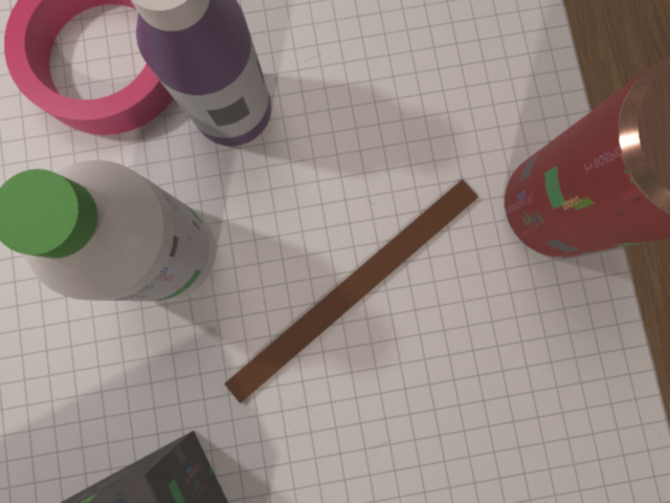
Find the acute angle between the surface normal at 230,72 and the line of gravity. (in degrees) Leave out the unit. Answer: 89
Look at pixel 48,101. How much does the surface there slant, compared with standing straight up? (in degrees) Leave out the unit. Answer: 90
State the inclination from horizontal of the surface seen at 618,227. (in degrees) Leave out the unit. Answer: 90
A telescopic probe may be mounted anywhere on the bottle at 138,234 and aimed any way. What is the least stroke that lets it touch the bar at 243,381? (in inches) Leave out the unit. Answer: 2
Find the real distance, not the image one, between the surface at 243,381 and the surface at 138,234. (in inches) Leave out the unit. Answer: 5
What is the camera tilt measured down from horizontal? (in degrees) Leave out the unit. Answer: 84
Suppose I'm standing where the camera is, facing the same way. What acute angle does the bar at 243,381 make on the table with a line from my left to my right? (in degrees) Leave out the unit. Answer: 41
